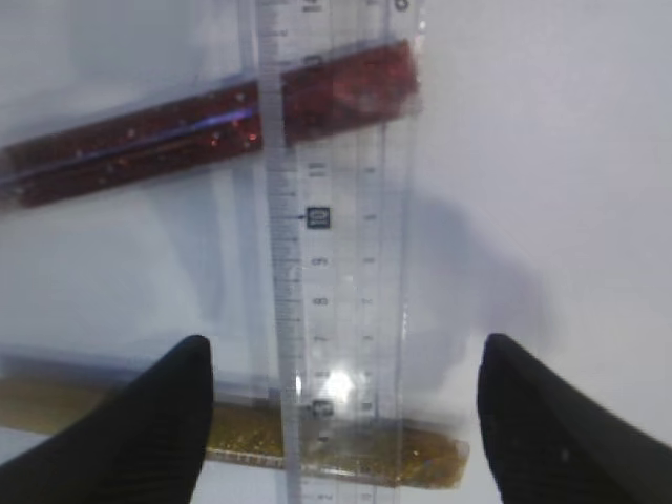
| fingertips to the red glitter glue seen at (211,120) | 6.3 cm |
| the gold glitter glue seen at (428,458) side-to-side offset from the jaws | 2.2 cm to the right |
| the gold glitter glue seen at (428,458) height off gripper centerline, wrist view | 3.2 cm down |
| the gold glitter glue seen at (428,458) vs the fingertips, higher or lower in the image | lower |
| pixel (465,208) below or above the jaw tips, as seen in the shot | above |
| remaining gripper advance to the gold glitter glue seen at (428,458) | 0.7 cm |
